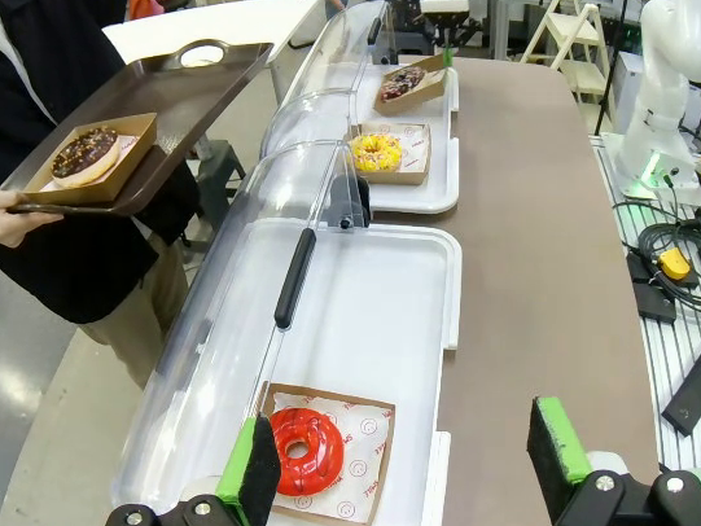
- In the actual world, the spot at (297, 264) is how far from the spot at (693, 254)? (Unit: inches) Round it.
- roughly 32 inches
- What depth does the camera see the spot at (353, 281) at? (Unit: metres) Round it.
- roughly 0.60 metres
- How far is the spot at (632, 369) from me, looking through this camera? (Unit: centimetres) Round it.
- roughly 48 centimetres
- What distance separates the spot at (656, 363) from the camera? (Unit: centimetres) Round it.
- roughly 64 centimetres
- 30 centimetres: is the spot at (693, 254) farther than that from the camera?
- yes
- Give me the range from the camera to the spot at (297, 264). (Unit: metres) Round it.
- roughly 0.37 metres
